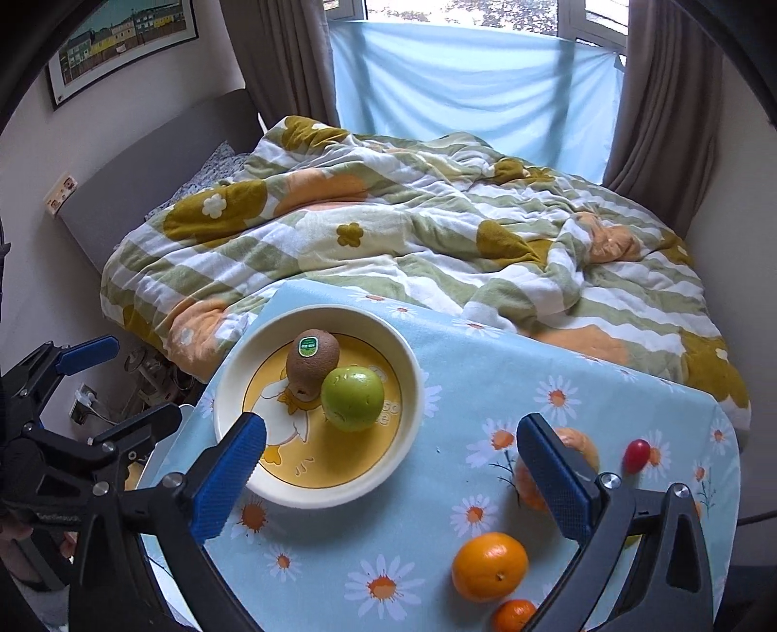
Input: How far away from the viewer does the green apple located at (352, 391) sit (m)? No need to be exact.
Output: Maybe 0.23 m.
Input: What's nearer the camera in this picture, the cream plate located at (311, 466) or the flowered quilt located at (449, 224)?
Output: The cream plate, I think.
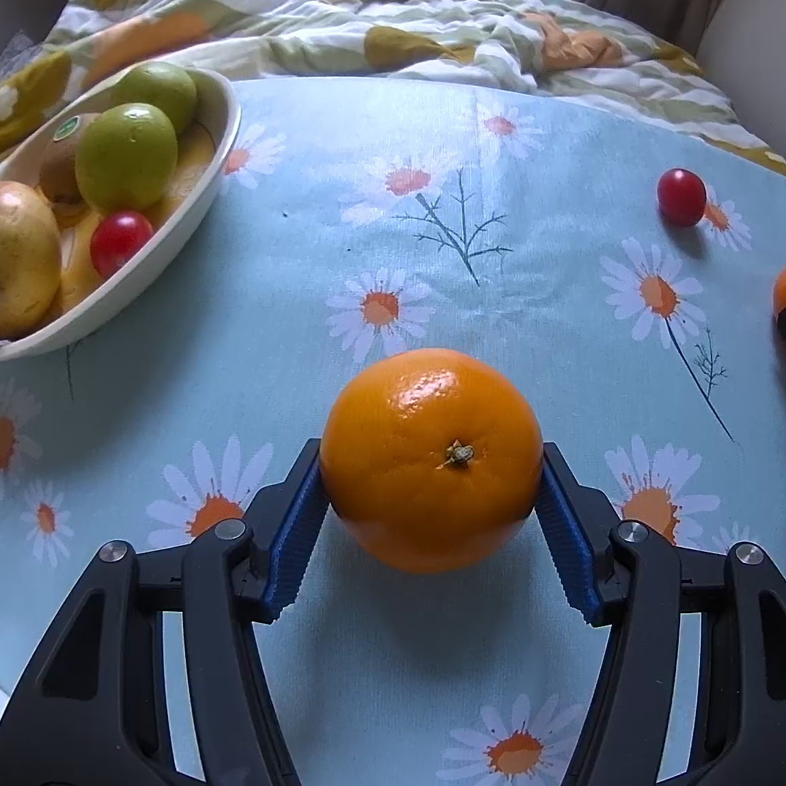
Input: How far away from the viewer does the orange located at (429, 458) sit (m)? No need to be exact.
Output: Maybe 0.08 m.
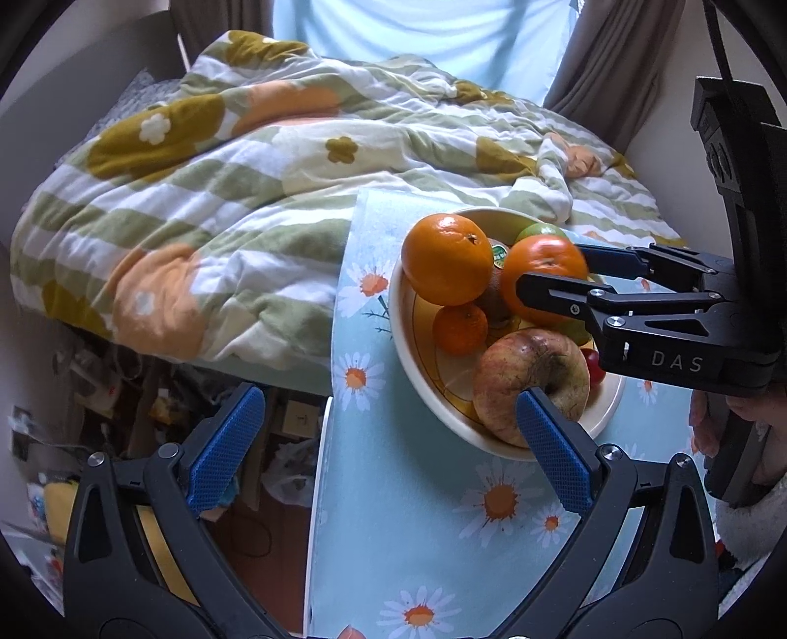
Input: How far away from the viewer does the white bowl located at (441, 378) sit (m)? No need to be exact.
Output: Maybe 0.19 m.
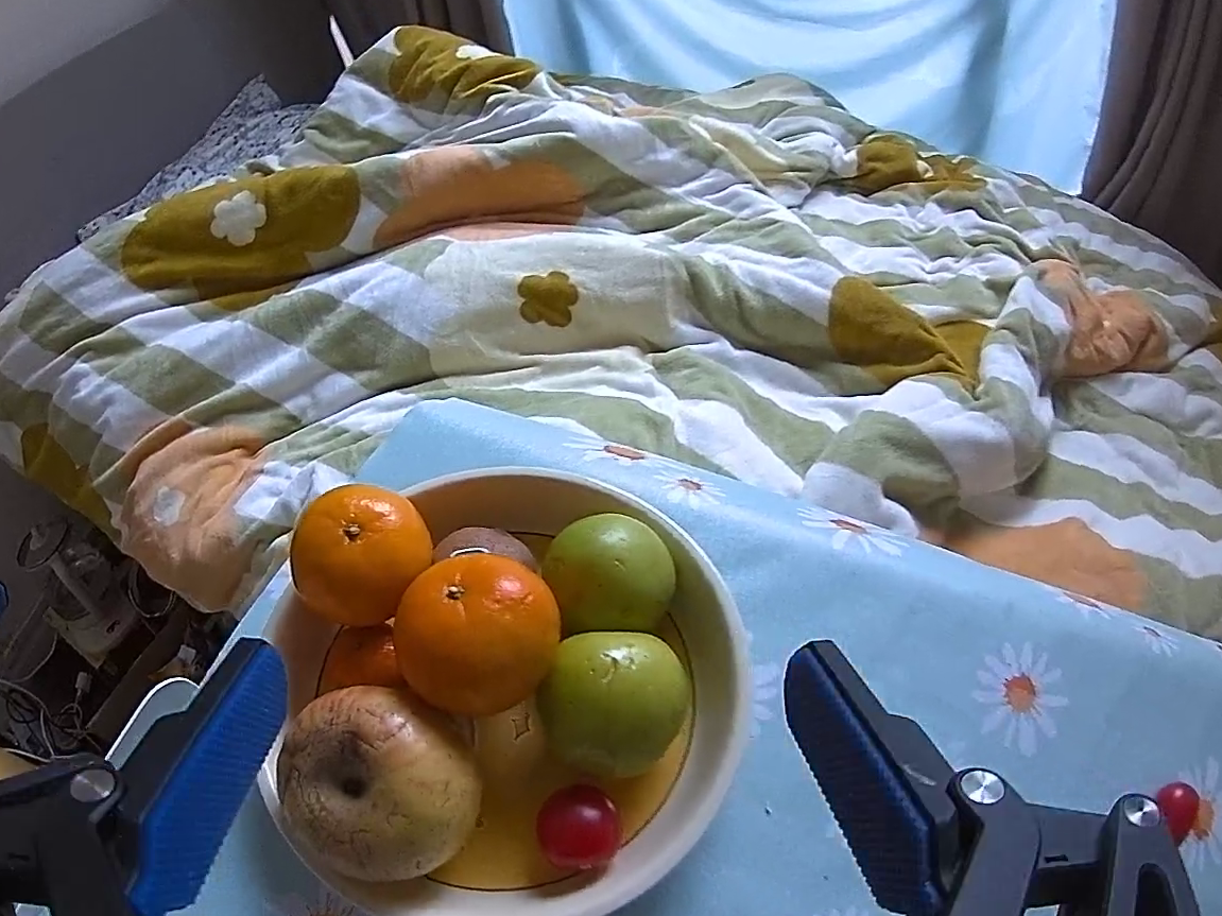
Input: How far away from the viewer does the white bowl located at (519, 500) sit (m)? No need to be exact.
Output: Maybe 0.30 m.
